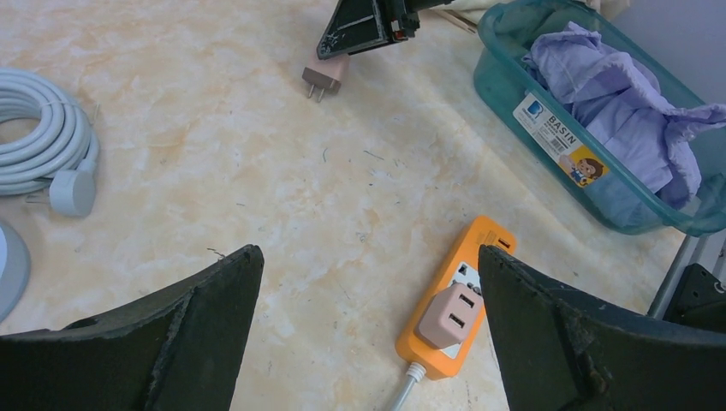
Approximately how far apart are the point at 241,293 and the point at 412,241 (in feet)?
0.87

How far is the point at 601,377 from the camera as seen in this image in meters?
0.07

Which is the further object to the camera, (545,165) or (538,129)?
(545,165)

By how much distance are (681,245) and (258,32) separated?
0.61m

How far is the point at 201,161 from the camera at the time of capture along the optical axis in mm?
353

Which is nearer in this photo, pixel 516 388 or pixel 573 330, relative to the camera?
pixel 573 330

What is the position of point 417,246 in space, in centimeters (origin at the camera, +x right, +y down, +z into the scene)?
(4.9, 4.1, 37.3)

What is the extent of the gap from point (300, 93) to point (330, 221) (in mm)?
165

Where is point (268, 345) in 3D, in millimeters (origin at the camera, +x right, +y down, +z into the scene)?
(-80, 112, 294)

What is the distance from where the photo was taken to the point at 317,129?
40.8 centimetres

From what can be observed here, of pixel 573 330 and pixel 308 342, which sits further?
pixel 308 342

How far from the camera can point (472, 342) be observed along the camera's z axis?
0.31m

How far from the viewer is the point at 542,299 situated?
0.09m

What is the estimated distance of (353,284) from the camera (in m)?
0.34

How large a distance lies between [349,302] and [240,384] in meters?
0.11

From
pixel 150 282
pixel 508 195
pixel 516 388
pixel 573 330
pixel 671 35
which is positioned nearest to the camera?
pixel 573 330

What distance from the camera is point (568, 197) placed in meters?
0.47

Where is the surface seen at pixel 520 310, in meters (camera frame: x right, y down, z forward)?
(0.044, 0.030, 0.107)

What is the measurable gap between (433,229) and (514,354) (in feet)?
0.91

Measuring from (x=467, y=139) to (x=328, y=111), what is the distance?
177 millimetres

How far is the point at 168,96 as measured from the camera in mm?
377

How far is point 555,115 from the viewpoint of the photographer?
1.350 feet

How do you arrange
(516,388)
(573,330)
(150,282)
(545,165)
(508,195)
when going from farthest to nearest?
(545,165) > (508,195) > (150,282) > (516,388) > (573,330)
